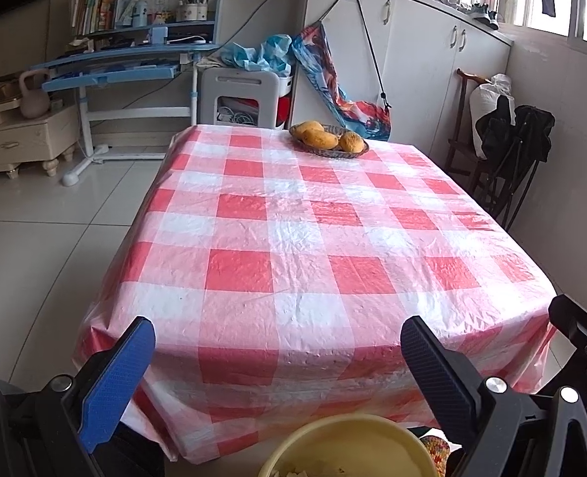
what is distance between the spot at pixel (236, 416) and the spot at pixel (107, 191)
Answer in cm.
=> 115.6
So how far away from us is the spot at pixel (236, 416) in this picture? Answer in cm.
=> 27.7
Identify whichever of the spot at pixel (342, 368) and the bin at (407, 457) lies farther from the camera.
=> bin at (407, 457)
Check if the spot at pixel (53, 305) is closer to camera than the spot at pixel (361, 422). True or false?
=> false
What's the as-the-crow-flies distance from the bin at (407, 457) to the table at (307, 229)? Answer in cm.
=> 32.3
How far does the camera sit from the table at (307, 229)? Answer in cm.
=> 32.7
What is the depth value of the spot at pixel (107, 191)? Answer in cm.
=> 109.9
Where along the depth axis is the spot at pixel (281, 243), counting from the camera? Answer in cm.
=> 30.0
